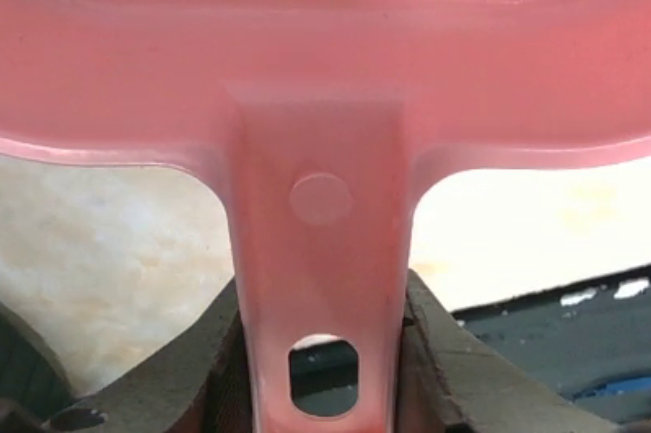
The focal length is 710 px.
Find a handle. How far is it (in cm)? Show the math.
Location: (319, 204)
Edges: (241, 301), (402, 301)
Size in the image = 402 - 241 = 161 px
Actual size ≈ 2.5 cm
Distance = focal length * actual size / size in the image = 710 * 2.5 / 161 = 11.0 cm
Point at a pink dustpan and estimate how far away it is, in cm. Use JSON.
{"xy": [319, 4], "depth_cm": 11.4}
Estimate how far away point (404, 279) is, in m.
0.108
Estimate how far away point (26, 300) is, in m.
0.262
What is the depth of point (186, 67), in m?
0.106
